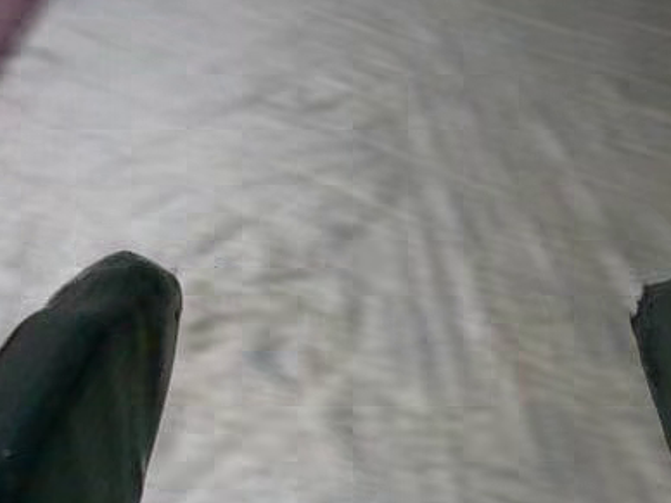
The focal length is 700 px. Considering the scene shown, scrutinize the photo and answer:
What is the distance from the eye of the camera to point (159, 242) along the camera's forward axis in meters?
0.692

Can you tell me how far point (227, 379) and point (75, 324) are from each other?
0.493 metres

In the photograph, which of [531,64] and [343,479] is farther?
[531,64]

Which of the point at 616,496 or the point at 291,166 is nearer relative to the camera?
the point at 616,496

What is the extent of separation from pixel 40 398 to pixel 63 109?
913 millimetres

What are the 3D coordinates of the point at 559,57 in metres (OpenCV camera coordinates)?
(0.320, -0.276, 0.999)

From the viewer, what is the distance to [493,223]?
705mm

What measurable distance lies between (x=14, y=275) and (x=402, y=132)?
0.450 m

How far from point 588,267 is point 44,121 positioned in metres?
0.657

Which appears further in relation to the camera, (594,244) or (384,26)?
(384,26)

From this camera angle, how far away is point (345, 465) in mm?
494

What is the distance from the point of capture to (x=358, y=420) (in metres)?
0.523

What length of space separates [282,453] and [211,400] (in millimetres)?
76

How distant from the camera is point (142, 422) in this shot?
0.090 meters

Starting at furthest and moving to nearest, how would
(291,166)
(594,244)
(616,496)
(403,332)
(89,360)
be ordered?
(291,166), (594,244), (403,332), (616,496), (89,360)

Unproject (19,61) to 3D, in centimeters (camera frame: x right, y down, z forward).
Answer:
(-44.4, -26.7, 100.6)

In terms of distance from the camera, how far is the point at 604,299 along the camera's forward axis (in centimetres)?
62.0

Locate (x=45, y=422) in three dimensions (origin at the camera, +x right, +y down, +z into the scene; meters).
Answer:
(-0.026, 0.016, 0.064)

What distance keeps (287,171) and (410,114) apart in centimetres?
19.2

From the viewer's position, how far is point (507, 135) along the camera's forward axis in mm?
836

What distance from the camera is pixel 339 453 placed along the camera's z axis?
502 mm

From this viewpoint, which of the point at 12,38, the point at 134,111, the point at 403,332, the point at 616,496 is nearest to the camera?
the point at 616,496

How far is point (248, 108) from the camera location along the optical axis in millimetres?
892
